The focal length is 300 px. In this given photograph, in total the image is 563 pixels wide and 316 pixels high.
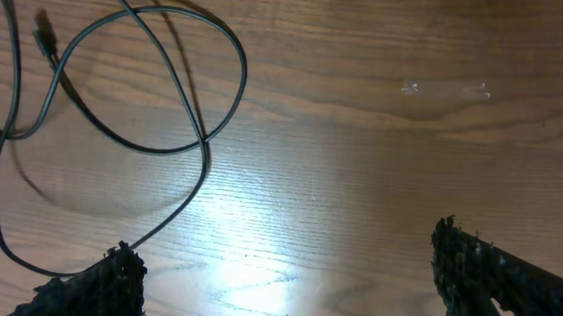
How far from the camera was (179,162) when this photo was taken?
1.010 ft

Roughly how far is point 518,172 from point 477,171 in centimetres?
4.0

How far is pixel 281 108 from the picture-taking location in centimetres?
28.8

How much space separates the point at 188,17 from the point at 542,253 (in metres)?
0.439

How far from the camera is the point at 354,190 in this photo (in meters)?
0.310

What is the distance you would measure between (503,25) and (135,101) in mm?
347

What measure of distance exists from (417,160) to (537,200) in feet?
0.434

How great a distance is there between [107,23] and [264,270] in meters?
0.303

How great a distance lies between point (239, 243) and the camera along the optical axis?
33.4 cm

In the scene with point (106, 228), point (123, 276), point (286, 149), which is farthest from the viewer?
point (106, 228)

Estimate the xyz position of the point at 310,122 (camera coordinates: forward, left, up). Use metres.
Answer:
(0.291, -0.028, 0.035)

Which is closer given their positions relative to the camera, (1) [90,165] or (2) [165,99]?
(2) [165,99]

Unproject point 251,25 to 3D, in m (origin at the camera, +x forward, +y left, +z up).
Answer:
(0.267, 0.027, 0.120)

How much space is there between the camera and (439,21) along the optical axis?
261mm

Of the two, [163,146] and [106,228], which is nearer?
[163,146]

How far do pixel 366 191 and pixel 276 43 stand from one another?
6.82 inches

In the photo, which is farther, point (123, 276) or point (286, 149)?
point (286, 149)

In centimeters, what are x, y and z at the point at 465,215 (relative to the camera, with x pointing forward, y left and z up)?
(31.4, -19.4, -6.1)

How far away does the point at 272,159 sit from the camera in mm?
303

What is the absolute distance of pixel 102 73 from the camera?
0.283 metres

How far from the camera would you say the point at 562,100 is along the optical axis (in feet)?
0.910

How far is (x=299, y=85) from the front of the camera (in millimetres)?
281

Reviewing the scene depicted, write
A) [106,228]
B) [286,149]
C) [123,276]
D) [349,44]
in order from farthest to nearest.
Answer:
[106,228] > [286,149] > [349,44] > [123,276]
